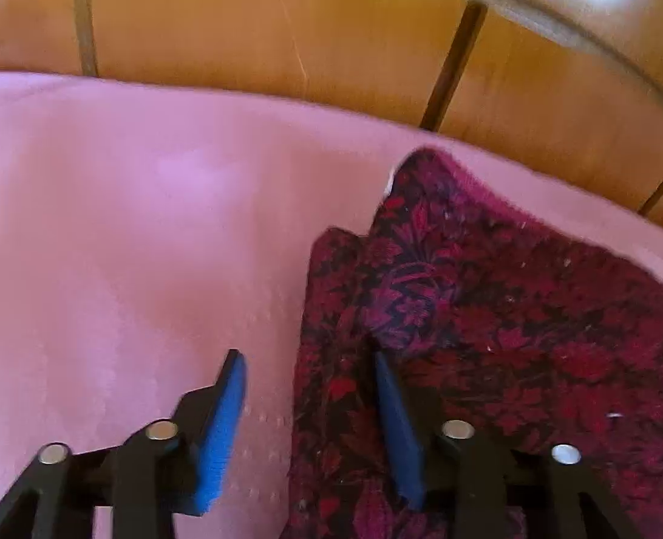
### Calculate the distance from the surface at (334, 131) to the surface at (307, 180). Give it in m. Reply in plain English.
The distance separating the surface at (334, 131) and the surface at (307, 180) is roughly 0.076 m.

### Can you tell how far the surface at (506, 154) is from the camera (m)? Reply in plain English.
The camera sees the surface at (506, 154) at a depth of 0.388 m.

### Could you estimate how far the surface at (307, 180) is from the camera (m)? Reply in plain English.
In this image, the depth of the surface at (307, 180) is roughly 0.266 m.

